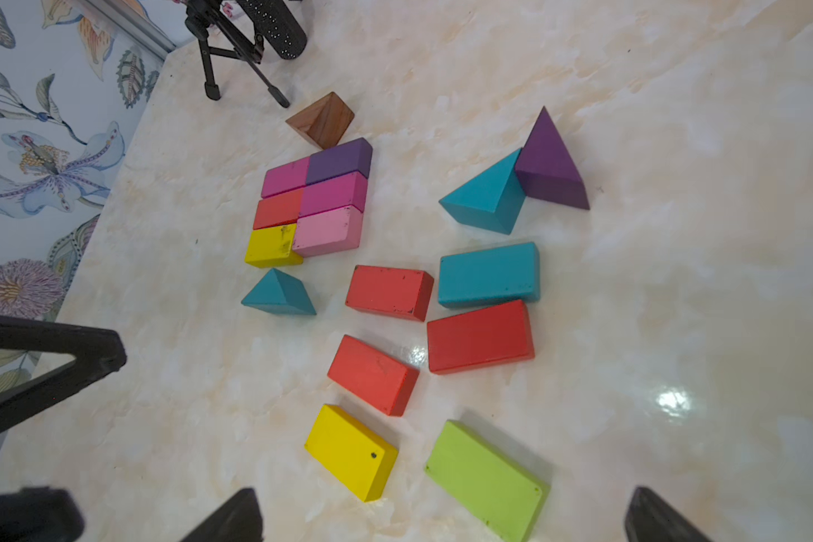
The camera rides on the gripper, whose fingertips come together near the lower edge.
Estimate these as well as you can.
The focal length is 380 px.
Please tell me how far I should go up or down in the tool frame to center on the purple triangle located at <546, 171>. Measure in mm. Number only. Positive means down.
-55
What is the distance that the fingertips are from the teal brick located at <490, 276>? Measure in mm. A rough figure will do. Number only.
146
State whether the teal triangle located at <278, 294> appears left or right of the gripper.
left
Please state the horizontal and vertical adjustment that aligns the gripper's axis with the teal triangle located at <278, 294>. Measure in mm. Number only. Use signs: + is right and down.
-127, 35
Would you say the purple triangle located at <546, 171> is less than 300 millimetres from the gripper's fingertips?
yes
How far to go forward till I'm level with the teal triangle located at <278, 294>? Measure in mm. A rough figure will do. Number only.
193
